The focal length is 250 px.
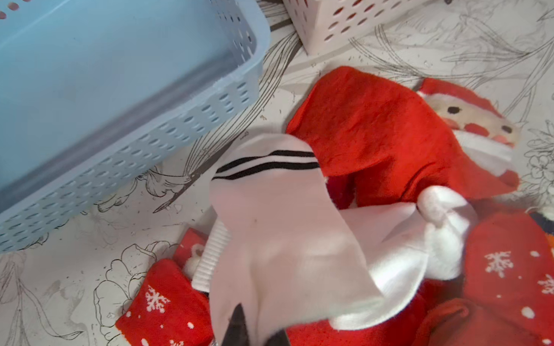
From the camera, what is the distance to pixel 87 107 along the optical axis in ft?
0.771

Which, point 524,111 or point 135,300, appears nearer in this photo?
point 135,300

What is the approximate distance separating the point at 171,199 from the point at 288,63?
0.160 metres

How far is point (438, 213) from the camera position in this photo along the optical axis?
0.179 m

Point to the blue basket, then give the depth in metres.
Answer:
(142, 137), 0.156 metres

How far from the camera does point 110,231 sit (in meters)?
0.226

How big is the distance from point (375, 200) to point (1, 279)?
1.140ft

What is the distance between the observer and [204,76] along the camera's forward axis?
9.24 inches

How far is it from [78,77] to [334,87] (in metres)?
0.246

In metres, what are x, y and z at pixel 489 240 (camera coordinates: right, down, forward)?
(0.143, 0.043, 0.184)

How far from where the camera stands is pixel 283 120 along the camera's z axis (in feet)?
0.768

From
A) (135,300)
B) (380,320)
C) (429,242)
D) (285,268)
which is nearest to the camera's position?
(285,268)

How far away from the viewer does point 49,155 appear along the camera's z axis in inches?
9.11

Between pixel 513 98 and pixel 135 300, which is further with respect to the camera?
pixel 513 98

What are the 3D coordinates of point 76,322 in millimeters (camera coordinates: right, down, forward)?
(-185, 129, 218)

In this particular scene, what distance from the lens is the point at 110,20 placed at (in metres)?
0.243

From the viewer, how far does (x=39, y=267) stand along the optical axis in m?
0.223

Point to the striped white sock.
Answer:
(280, 227)

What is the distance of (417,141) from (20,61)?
374mm
